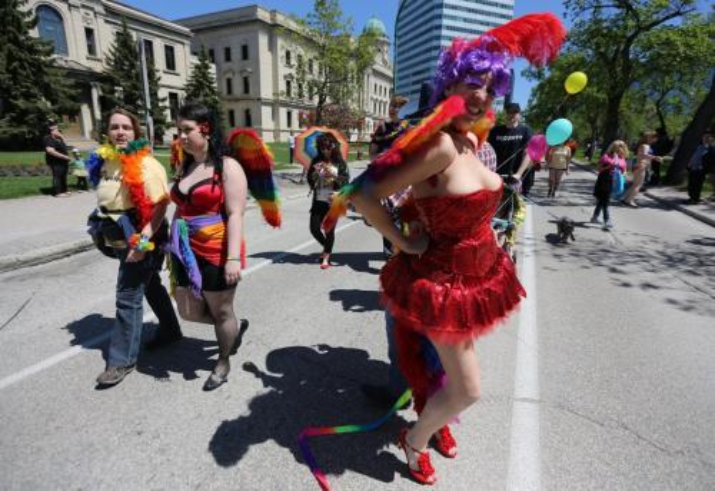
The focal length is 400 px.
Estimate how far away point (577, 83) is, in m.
3.56
